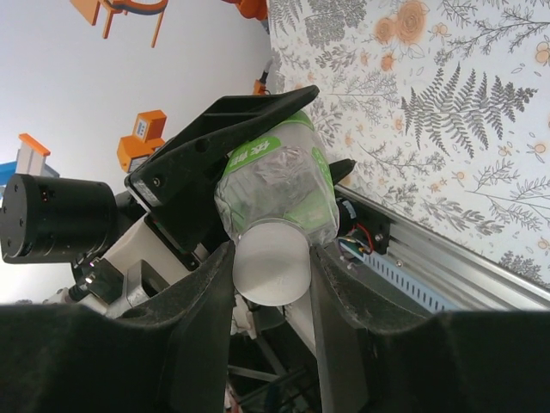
Which one is closer up, point <57, 111> or the white bottle cap seen at <271, 262>? Answer in JSON. -> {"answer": "white bottle cap seen at <271, 262>"}
Answer this for the image: point <484, 96> closer to the camera than point <346, 53>? Answer in JSON. -> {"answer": true}
What is the depth value of point <109, 168>? Report lengths in cm. Answer in JSON. -> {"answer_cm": 69.4}
How long would a straight line from the white bottle cap seen at <271, 262> to point <346, 53> be? Report lengths in cm. Answer in JSON. -> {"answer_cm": 45.4}
Which is nearer to the camera, would you say: point <126, 86> or point <464, 96>? Answer in JSON. -> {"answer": "point <464, 96>"}
